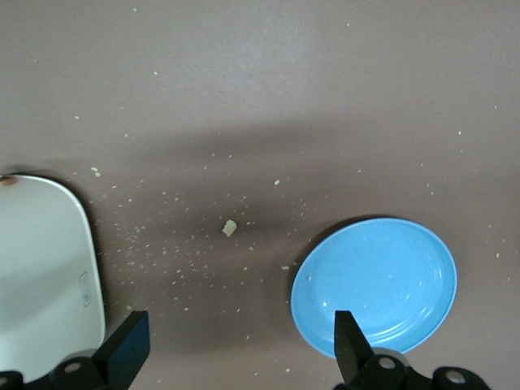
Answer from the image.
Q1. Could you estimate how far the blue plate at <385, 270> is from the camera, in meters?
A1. 0.384 m

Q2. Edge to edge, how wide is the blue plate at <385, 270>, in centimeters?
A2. 19.6 cm

